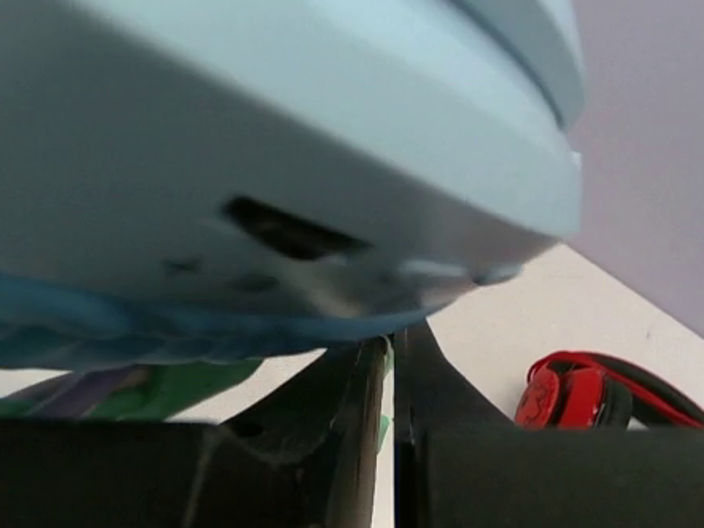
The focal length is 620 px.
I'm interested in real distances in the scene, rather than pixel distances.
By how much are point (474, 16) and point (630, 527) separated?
0.176ft

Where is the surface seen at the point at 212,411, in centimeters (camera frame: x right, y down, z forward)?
(-8.5, 9.0, 39.5)

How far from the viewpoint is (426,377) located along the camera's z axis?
0.318 ft

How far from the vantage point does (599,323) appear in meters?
0.596

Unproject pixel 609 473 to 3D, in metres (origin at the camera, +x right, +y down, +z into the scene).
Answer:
(0.014, 0.011, 0.032)

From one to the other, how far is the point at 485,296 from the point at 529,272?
8.8cm

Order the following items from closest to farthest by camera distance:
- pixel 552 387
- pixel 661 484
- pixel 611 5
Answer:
pixel 661 484 < pixel 552 387 < pixel 611 5

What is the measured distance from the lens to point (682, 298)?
637 millimetres

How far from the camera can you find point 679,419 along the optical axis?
1.347 feet

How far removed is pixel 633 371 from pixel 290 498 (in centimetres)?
49.1

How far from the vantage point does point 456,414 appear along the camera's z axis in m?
0.082

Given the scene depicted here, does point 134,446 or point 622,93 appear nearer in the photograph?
point 134,446

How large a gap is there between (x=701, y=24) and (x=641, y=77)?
0.073m

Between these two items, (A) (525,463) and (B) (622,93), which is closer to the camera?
(A) (525,463)

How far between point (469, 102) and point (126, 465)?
46mm

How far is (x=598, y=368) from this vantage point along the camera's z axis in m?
0.435

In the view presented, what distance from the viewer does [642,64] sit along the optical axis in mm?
603

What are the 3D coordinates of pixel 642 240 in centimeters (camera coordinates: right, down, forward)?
(31.8, -2.5, 65.2)

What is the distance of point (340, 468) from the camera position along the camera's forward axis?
4.8 cm

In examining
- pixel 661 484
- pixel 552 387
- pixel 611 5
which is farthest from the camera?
pixel 611 5

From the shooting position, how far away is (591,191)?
0.678m

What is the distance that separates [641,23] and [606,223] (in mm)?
214

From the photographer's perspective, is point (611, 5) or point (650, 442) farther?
point (611, 5)
